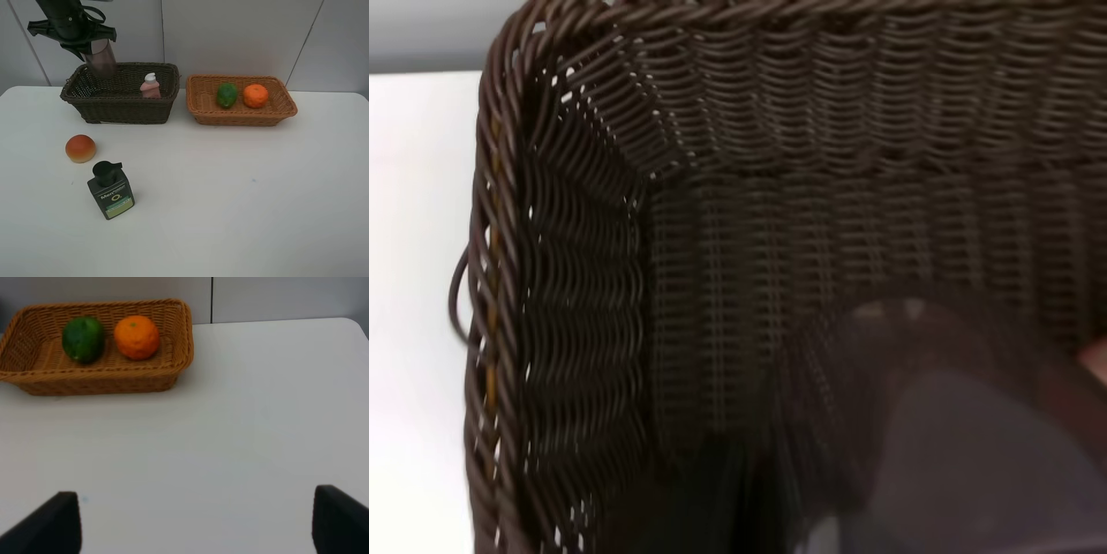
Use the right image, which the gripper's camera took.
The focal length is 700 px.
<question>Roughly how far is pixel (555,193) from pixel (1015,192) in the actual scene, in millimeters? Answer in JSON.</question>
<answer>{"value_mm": 181}</answer>
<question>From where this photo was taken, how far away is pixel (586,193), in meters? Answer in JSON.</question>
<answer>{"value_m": 0.266}</answer>
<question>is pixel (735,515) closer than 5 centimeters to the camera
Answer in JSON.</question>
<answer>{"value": false}</answer>
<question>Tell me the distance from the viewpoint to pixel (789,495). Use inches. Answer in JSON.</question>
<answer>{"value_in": 3.9}</answer>
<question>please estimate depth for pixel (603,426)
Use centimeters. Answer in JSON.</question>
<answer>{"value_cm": 26.4}</answer>
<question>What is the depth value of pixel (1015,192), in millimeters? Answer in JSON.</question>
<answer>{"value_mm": 286}</answer>
